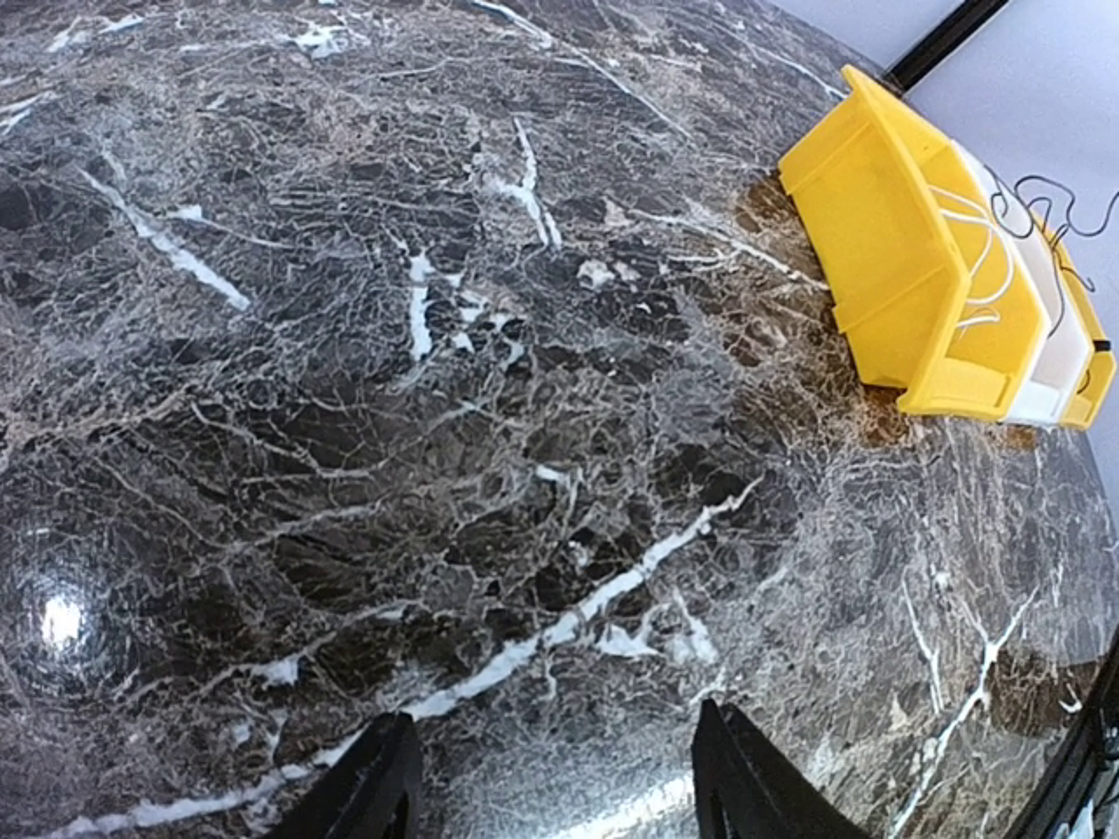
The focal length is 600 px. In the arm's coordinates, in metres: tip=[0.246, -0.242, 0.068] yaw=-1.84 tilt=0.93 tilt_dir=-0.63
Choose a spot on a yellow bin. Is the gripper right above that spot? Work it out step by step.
Yellow bin: pixel (903, 270)
Where the gripper would land: (459, 718)
Gap right in the image ≈ 0.179 m
Gap up in the image ≈ 0.169 m
Image right, in the arm's axes = (cos(yaw), sin(yaw)) = (cos(-1.84), sin(-1.84)) = (-0.266, -0.964)
Image up, in the arm's axes = (-sin(yaw), cos(yaw)) = (0.964, -0.266)
Move = gap right × image right + gap up × image up = 0.179 × (-0.266, -0.964) + 0.169 × (0.964, -0.266) = (0.115, -0.218) m
Goal = tip + move = (0.246, -0.242) + (0.115, -0.218) = (0.361, -0.460) m
Length of the move = √(0.115² + (-0.218)²) = 0.246 m
Lined up (within 0.02 m)? 0.246 ≥ 0.02, so no
